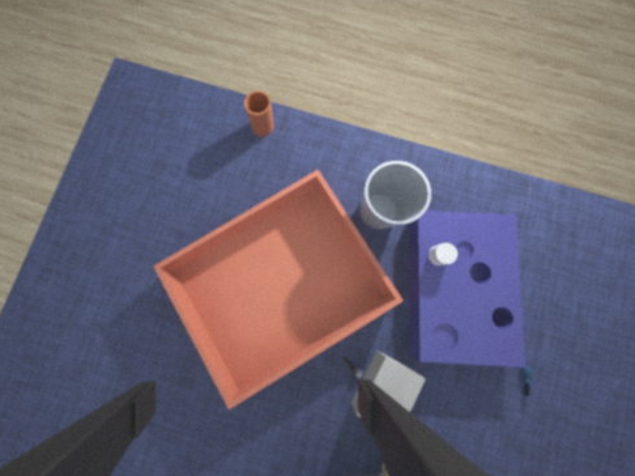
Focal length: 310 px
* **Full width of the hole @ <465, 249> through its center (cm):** 2.4
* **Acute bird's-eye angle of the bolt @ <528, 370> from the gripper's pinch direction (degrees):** 81
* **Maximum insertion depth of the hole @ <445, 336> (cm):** 0.5
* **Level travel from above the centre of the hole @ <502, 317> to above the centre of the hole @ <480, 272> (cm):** 6.6
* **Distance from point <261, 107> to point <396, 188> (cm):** 24.5
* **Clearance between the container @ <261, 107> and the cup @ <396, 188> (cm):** 17.8
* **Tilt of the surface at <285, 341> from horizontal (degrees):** 0
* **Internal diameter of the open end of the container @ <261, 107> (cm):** 3.3
